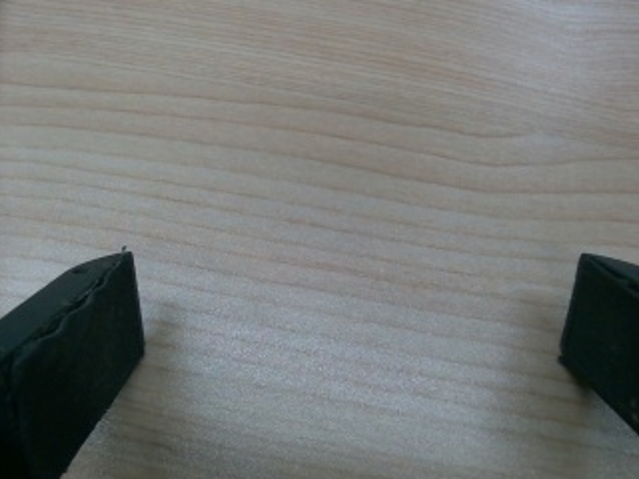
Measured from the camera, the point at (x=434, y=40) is 14cm away.
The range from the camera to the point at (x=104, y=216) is 11cm.
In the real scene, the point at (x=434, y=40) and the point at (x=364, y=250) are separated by 8cm, point to point.
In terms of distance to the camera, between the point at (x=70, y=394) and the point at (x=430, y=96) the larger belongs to the point at (x=430, y=96).
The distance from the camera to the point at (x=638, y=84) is 13cm.
